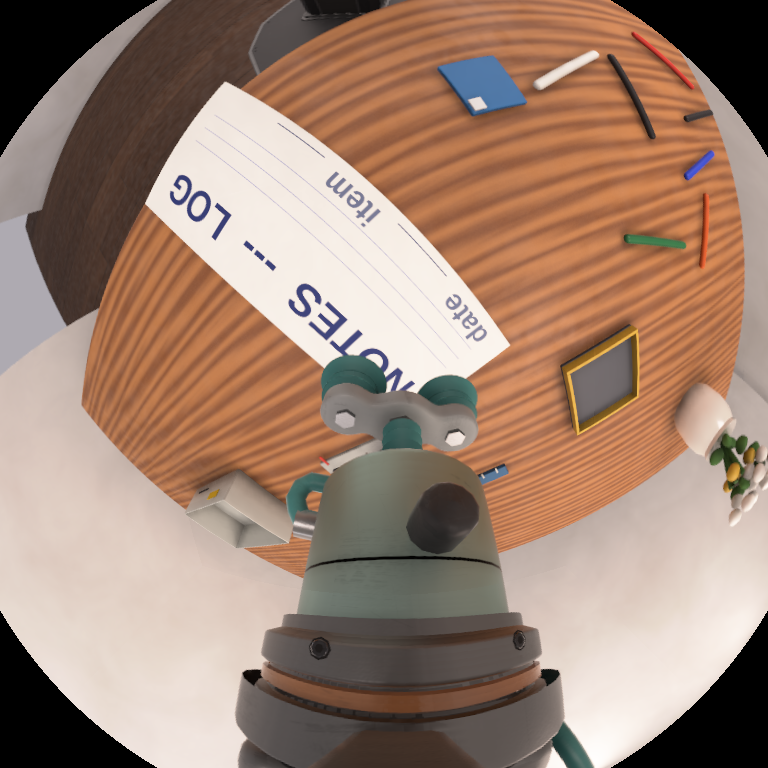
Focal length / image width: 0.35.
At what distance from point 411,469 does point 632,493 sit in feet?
4.581

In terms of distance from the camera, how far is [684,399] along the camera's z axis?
299 millimetres

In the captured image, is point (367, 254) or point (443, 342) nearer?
point (367, 254)

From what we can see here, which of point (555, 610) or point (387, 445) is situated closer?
point (387, 445)

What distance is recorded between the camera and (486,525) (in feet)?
0.182

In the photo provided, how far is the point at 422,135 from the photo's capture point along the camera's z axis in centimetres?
17.1

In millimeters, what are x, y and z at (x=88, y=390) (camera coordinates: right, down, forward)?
(-717, 16, 365)

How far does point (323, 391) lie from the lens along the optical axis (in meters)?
0.118

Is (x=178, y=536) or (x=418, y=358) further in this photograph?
(x=178, y=536)

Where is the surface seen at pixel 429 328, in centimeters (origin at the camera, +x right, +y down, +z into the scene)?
(4.8, -5.9, 27.7)

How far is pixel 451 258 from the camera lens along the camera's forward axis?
0.238 metres

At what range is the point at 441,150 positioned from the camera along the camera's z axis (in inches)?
7.04

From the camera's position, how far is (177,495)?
545mm

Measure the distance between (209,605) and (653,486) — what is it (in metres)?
1.845

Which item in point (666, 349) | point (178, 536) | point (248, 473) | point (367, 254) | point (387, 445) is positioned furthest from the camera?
point (178, 536)

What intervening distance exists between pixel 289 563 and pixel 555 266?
1.000 meters

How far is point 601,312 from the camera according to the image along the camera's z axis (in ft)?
0.818

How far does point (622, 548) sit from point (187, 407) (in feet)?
4.843

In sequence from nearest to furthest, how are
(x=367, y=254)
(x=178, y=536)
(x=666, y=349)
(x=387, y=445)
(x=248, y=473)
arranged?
(x=387, y=445) → (x=367, y=254) → (x=666, y=349) → (x=248, y=473) → (x=178, y=536)

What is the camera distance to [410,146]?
7.04 inches

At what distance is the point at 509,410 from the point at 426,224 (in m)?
0.253

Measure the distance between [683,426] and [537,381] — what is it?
42.2 centimetres

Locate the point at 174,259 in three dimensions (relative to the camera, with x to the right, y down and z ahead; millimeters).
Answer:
(-258, -153, 235)
